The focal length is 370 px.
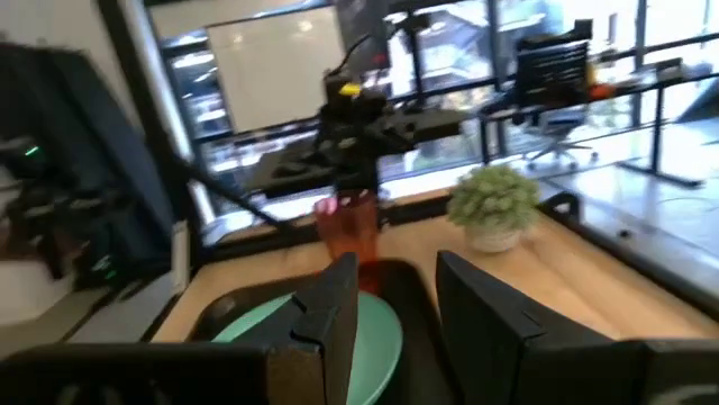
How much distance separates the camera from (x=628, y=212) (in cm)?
242.2

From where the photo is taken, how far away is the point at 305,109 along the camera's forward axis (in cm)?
316.3

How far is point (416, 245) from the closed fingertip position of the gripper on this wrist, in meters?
0.612

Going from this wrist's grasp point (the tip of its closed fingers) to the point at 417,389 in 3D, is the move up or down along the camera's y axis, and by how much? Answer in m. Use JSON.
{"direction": "down", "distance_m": 0.184}

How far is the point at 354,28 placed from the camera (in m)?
2.967

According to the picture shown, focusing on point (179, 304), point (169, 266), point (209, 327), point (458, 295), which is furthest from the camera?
point (169, 266)

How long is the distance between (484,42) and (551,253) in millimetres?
3455

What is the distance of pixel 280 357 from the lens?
0.118 feet

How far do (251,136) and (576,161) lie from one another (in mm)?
3051

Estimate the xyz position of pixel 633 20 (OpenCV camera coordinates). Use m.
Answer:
(2.523, -1.726, 3.405)

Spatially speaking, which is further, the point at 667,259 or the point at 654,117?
the point at 654,117

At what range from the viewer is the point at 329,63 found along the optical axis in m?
3.050

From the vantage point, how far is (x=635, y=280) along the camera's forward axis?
19.49 inches

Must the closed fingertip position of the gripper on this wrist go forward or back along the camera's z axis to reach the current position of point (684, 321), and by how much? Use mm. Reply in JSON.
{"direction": "forward", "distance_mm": 306}

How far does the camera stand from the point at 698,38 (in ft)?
11.246

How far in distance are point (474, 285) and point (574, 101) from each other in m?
2.702

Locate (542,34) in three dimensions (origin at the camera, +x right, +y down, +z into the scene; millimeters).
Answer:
(1099, -1056, 2255)

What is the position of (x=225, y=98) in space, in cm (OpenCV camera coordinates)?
(-122.4, -91.4, 315.5)

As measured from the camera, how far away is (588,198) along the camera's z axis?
2716mm

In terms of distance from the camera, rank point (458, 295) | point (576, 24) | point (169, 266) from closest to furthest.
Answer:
point (458, 295) → point (169, 266) → point (576, 24)

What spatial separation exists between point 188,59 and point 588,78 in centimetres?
305.7

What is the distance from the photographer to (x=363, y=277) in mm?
556

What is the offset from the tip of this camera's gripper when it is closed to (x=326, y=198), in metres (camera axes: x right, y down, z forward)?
(-0.072, -0.026, 0.460)

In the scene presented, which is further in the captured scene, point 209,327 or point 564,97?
point 564,97

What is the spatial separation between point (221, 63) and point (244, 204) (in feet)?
8.914

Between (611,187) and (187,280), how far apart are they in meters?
3.114

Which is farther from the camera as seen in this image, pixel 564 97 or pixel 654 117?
pixel 654 117
